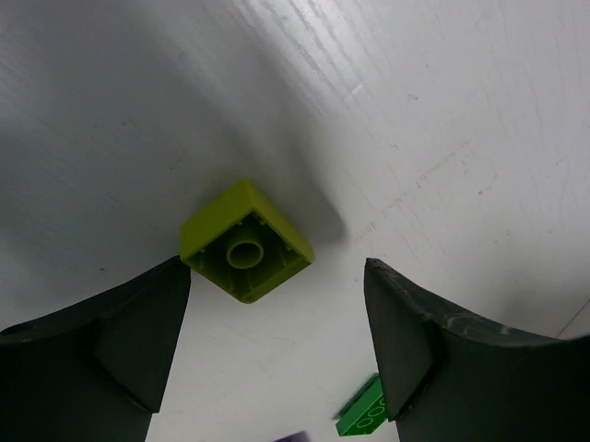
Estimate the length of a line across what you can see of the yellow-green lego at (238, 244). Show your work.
Actual size ≈ 4.3 cm
Edge pixels: (204, 208), (277, 286)
Apparent size = √((277 − 204)² + (286 − 208)²) = 107 px
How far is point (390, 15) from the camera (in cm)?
11.2
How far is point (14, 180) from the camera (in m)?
0.113
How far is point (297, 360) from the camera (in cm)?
21.7
